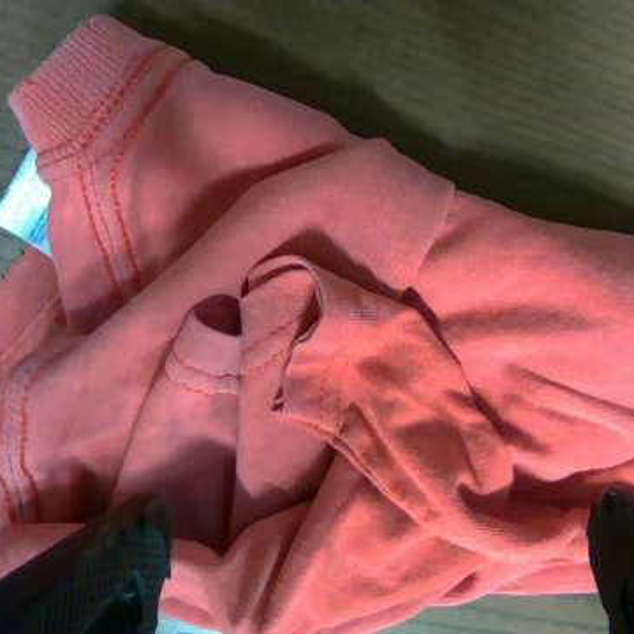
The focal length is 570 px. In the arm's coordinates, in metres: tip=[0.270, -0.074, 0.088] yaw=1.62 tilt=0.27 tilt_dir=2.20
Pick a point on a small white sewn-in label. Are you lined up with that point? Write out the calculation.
Small white sewn-in label: at (22, 208)
Going straight down, the gripper lands at: (322, 369)
Gap right in the image ≈ -0.078 m
Gap up in the image ≈ 0.041 m
Image right, in the arm's axes = (cos(yaw), sin(yaw)) = (cos(1.62), sin(1.62)) = (-0.049, 0.999)
Image up, in the arm's axes = (-sin(yaw), cos(yaw)) = (-0.999, -0.049)
Move = gap right * image right + gap up * image up = -0.078 * (-0.049, 0.999) + 0.041 * (-0.999, -0.049) = (-0.037, -0.080) m
New position = tip + move = (0.270, -0.074) + (-0.037, -0.080) = (0.233, -0.154) m
Distance to move = sqrt((-0.037)^2 + (-0.080)^2) = 0.088 m
Lined up (within 0.02 m)? 0.088 >= 0.02, so no
